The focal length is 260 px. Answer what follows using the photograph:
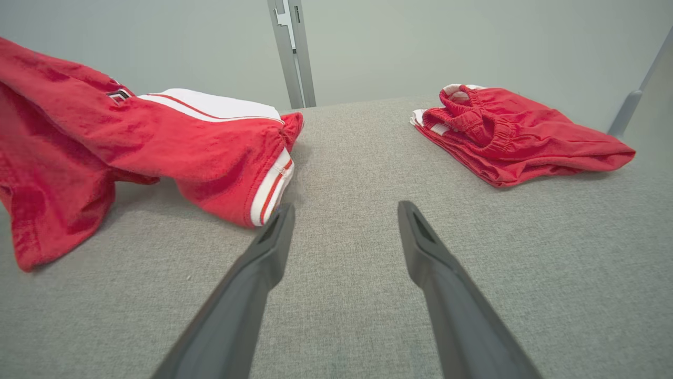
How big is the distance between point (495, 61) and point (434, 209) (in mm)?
717

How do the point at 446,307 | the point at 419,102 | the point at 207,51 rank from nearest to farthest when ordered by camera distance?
the point at 446,307, the point at 419,102, the point at 207,51

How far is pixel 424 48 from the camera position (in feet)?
2.291

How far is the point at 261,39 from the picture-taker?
0.667 metres

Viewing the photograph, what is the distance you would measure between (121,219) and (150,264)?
82 mm

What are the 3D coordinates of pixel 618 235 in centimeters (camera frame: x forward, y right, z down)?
(20.2, 23.2, 3.8)

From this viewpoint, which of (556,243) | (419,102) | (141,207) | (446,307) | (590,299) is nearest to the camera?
(446,307)

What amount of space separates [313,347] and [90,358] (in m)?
0.157

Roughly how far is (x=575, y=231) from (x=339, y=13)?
671mm

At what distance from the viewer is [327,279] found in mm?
194

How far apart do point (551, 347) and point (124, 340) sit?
283 millimetres

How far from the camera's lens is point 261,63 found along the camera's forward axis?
0.703 m

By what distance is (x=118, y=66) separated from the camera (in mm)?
684

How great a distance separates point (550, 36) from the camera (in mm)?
680

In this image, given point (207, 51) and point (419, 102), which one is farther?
point (207, 51)

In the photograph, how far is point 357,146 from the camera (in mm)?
324

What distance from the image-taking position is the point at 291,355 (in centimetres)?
16.3

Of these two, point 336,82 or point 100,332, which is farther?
point 336,82

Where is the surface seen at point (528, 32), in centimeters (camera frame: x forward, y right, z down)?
(67.5, 52.0, -42.3)

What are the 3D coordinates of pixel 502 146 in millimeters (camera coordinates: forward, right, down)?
(251, 163, -41)

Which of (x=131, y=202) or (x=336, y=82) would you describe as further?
(x=336, y=82)

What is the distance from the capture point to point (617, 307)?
16.4cm

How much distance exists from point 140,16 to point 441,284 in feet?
2.888
